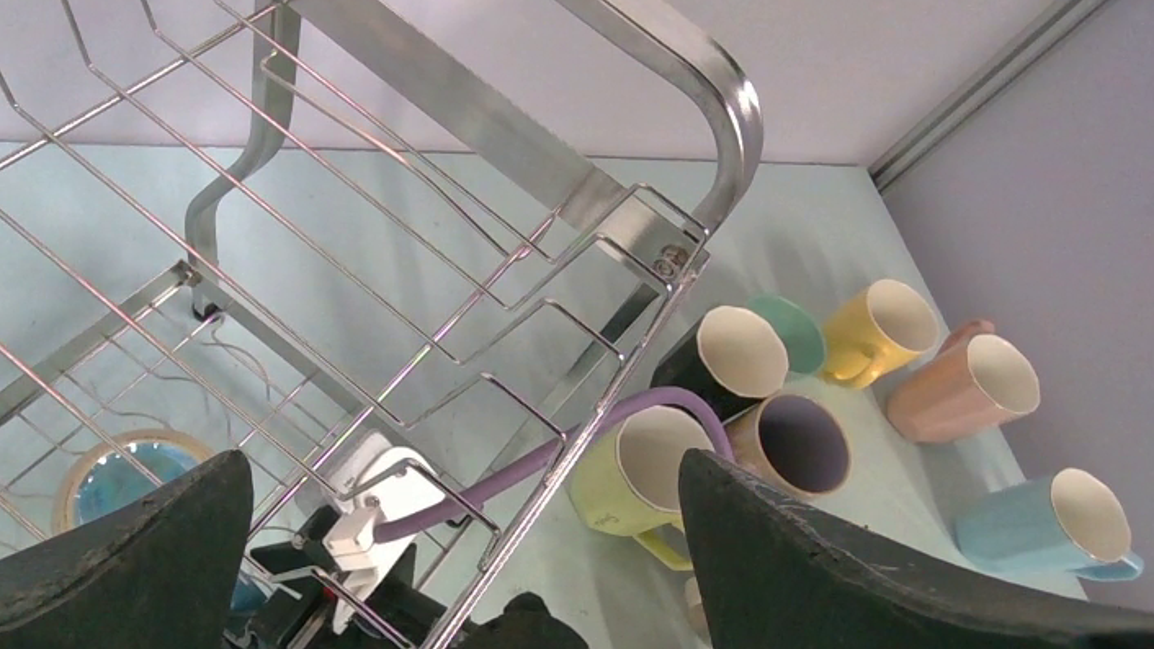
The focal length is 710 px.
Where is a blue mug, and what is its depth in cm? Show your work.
Position in the image: (1046, 525)
Opposite edges: (1048, 570), (1055, 474)
Size in pixels = √((1055 − 1048)² + (570 − 474)²) = 96 px
Physical size ≈ 8.8 cm
Distance from the camera = focal length × physical size ÷ size in pixels = 710 × 8.8 ÷ 96 = 65.1 cm
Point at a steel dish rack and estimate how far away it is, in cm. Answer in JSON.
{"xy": [296, 384], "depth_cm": 56.8}
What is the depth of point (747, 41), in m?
0.668
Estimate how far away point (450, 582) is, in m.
0.533
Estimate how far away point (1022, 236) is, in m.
0.779
